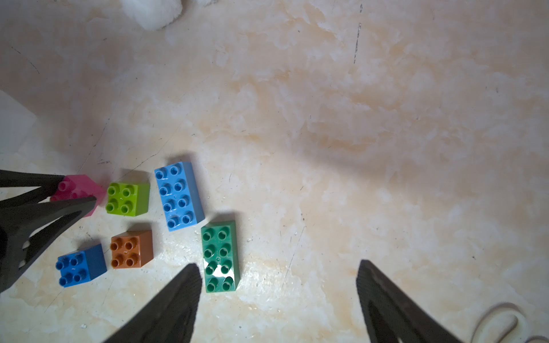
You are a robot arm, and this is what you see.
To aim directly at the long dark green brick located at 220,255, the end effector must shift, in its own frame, down.
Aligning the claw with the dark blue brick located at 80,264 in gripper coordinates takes 8.4 in to the left and 3.6 in down.
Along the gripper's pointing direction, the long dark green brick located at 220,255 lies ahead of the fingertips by 3.0 in.
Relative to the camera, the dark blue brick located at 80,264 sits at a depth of 8.2 in.
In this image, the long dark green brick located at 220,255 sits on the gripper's left.
